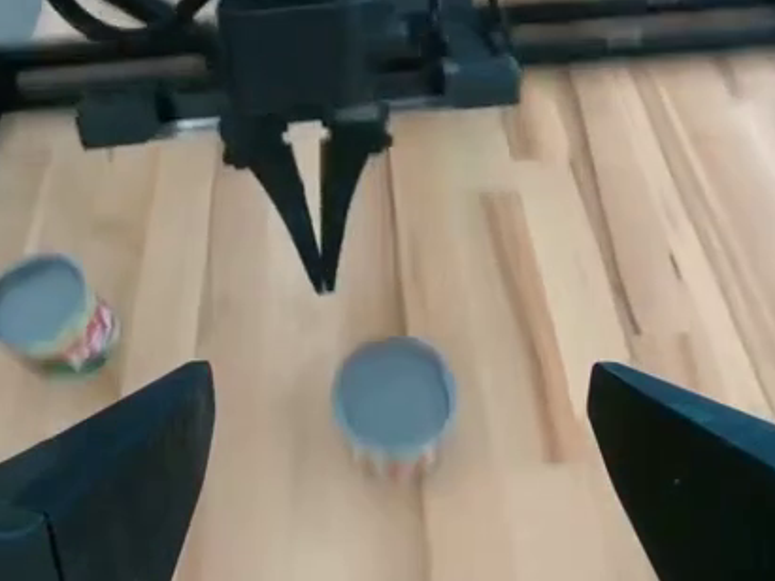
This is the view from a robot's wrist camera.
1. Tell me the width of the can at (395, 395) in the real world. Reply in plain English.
The real-world width of the can at (395, 395) is close to 64 mm.
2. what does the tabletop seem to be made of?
light wood planks
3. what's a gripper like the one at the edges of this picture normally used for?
it's used for grasping and holding objects.
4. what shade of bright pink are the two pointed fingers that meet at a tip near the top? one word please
black
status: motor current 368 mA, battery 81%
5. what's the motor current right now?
368 mA
